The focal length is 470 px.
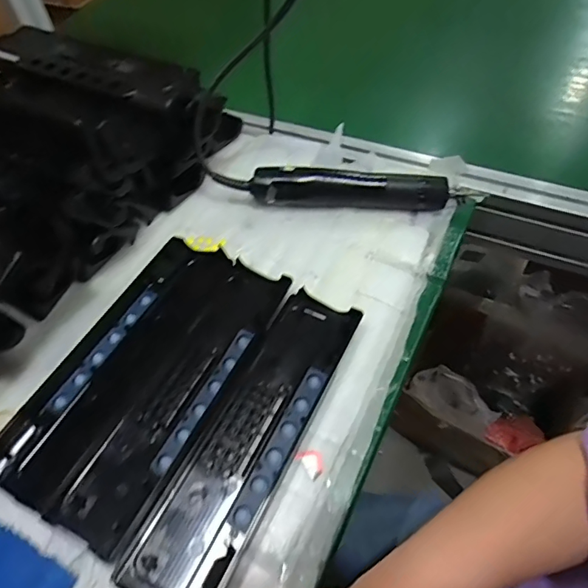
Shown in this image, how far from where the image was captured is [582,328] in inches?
40.19

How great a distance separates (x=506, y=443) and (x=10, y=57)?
3.336ft

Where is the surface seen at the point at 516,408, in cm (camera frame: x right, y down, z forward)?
(48.2, 24.8, 102.3)

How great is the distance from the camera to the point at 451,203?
482mm

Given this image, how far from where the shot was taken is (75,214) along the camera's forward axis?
1.213 feet

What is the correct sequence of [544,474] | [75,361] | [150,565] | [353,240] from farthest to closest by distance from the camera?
[353,240] → [75,361] → [544,474] → [150,565]

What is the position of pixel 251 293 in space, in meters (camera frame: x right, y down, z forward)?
(-0.038, -0.001, 0.421)

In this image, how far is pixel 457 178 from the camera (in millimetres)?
508

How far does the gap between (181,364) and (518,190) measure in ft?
1.272

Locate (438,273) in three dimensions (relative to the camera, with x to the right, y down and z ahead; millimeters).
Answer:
(134, -20, 441)

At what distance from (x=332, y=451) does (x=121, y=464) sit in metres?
0.154

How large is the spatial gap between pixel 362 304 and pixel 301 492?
0.169 meters

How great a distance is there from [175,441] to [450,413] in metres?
0.715

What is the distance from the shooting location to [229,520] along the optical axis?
0.314 m

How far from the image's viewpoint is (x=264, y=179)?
0.484 metres

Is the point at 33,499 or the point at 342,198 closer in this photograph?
the point at 33,499

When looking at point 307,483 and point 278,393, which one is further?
point 278,393

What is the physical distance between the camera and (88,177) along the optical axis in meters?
0.384

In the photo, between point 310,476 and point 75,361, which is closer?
point 310,476

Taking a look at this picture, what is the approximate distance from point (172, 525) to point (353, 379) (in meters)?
0.168

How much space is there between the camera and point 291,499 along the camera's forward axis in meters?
0.327

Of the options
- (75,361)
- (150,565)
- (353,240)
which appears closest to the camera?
(150,565)

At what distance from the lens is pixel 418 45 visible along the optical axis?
1299 mm
